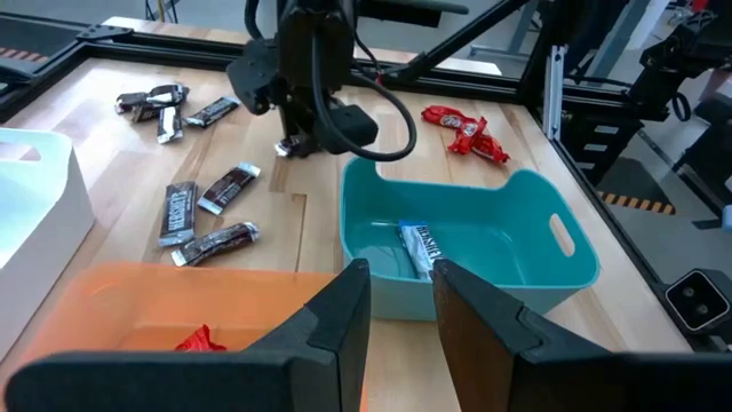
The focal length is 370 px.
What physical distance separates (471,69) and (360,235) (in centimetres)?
52.1

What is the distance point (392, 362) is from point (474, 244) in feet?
0.519

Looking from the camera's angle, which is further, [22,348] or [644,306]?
[644,306]

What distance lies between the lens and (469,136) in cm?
50.6

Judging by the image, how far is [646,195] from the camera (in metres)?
2.052

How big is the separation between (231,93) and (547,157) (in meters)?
0.478

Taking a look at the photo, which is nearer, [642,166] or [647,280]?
[647,280]

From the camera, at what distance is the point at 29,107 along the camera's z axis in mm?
456

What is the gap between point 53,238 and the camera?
284 millimetres

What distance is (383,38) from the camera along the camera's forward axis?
3.070 ft

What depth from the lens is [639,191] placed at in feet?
6.796

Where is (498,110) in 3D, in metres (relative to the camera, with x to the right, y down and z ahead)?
(0.221, -0.170, 0.635)

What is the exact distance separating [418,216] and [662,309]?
257 millimetres

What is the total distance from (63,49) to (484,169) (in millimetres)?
631

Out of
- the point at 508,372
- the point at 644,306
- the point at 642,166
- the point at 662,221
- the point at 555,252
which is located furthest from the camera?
the point at 642,166

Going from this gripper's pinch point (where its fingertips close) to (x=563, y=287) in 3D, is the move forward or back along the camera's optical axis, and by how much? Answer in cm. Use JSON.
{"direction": "forward", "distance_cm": 15.1}

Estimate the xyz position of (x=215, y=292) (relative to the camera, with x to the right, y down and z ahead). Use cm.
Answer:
(-10.9, 5.9, 26.3)

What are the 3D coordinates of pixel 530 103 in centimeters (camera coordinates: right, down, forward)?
(28.6, -18.8, 65.5)

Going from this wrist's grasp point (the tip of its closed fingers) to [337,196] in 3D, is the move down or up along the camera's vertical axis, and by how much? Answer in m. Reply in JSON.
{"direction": "up", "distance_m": 0.034}

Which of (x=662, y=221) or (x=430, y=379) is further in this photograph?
(x=662, y=221)

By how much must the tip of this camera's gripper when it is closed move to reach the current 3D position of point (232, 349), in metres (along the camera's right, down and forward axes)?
(-0.112, 0.086, 0.166)

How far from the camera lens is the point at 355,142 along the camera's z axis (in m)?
0.362

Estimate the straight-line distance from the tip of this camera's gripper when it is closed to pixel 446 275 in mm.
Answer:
20

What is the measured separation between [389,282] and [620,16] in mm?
2589

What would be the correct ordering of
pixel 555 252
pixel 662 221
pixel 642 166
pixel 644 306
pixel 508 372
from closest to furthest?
pixel 508 372, pixel 555 252, pixel 644 306, pixel 662 221, pixel 642 166

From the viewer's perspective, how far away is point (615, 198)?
199.4 cm

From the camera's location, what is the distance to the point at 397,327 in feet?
1.011
